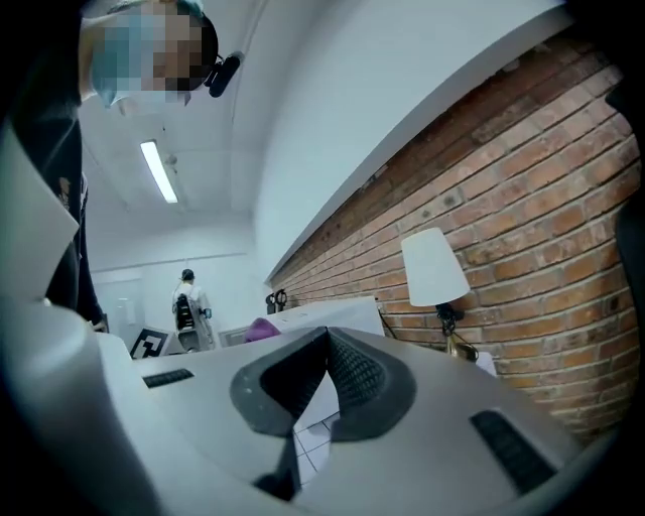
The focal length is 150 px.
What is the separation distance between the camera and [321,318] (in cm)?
32.8

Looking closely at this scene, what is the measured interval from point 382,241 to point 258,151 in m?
2.24

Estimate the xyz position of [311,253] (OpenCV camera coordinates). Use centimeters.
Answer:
(-11.2, 0.2, 118.4)

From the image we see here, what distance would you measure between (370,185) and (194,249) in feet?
10.79

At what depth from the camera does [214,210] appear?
108.04 inches

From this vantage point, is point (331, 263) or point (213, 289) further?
point (213, 289)

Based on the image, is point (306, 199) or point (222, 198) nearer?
point (306, 199)

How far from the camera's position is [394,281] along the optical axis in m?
0.57

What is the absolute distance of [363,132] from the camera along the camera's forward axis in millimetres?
431

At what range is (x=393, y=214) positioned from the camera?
0.55 m

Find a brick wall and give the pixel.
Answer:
(544,192)

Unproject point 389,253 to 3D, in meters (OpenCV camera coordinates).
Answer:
(0.253, 0.001, 0.582)

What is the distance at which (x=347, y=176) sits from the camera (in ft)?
1.75

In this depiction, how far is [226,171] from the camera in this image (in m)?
1.99

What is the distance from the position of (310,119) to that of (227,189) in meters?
2.41

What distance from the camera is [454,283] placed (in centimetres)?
27.6

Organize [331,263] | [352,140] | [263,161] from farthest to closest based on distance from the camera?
[263,161] > [331,263] > [352,140]

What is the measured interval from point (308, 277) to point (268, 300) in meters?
1.33
